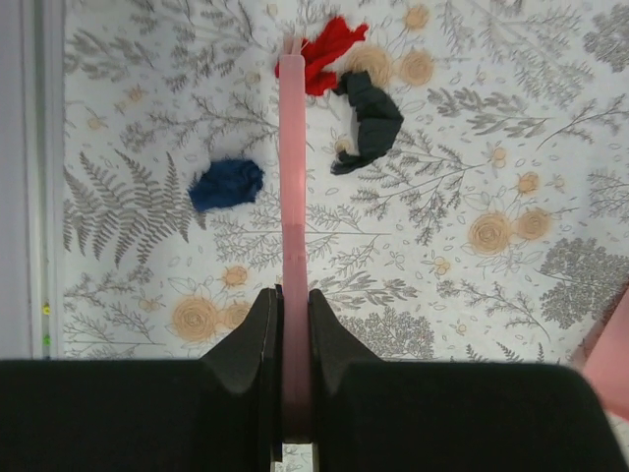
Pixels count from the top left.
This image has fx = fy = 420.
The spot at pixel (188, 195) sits 36cm from the camera.
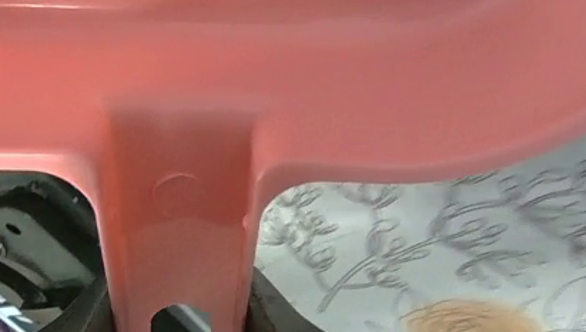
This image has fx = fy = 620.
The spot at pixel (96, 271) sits 21cm from the camera.
